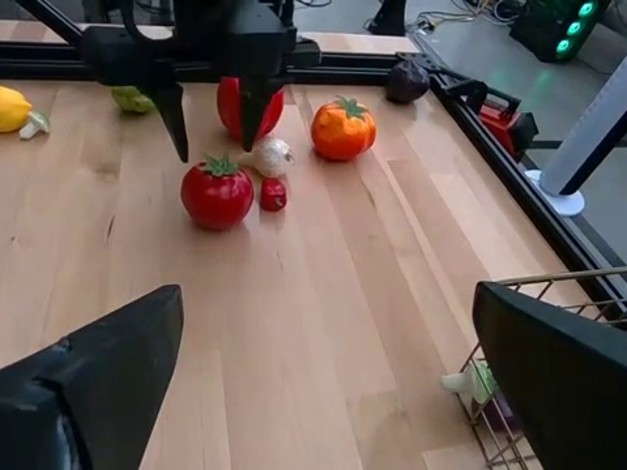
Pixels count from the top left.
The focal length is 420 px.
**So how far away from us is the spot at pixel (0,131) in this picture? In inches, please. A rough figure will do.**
About 19 inches.

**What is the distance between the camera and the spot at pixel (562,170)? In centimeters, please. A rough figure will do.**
About 197 centimeters.

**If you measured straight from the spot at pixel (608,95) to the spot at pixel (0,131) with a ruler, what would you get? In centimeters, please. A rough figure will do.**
About 201 centimeters.

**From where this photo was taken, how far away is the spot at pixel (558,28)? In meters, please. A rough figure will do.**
About 3.13 meters.

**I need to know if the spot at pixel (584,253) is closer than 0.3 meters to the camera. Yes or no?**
No.

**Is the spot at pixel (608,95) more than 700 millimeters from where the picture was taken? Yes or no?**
Yes.

